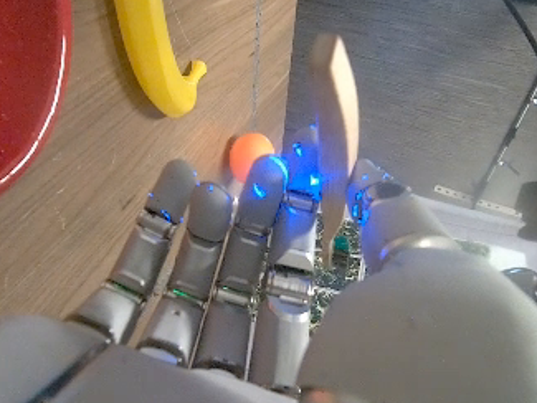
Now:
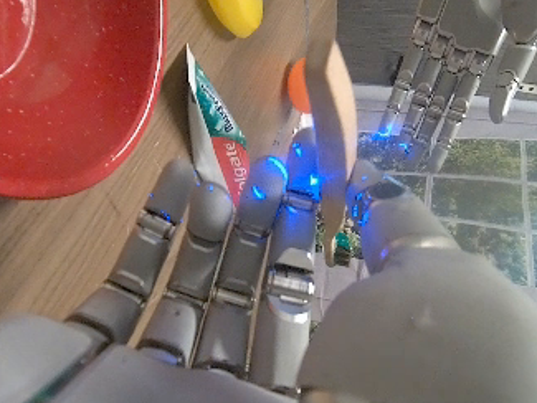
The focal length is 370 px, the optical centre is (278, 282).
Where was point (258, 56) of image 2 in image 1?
[198, 125]
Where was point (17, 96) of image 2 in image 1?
out of view
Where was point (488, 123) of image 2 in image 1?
hidden
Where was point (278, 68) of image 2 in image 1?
[220, 139]
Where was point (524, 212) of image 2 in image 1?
hidden
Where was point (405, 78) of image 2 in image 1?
hidden
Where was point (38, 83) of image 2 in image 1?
out of view
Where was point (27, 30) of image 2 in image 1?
out of view
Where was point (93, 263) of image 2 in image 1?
out of view
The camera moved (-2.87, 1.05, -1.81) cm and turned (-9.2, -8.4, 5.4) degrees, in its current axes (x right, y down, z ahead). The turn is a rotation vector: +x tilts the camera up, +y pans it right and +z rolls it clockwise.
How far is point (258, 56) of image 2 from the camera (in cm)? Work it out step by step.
Same point in image 1: (198, 125)
Lens distortion: small, but non-square pixels can throw off triangulation
Depth ≈ 45.6 cm
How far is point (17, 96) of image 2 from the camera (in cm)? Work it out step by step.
Same point in image 1: out of view, so can't triangulate
Depth ≈ 18.2 cm
